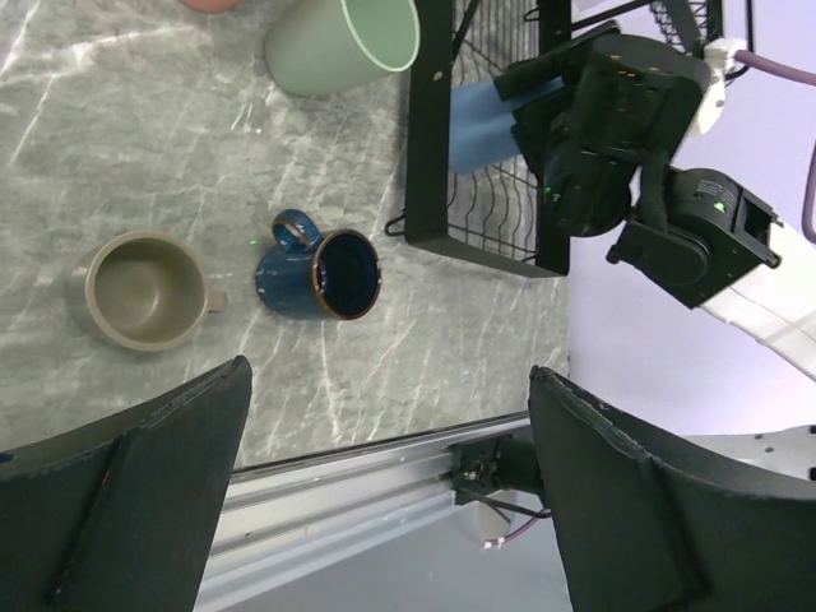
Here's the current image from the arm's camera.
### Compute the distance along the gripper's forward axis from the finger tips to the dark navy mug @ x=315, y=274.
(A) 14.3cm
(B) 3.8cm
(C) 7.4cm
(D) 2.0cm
(A) 14.3cm

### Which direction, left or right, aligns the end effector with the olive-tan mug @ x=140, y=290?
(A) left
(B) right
(A) left

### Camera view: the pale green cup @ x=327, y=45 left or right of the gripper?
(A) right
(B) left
(B) left

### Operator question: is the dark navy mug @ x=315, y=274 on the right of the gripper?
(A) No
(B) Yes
(A) No

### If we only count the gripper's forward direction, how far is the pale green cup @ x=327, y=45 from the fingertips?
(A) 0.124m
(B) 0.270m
(B) 0.270m

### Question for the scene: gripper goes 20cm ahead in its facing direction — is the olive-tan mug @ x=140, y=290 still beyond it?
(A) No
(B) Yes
(A) No

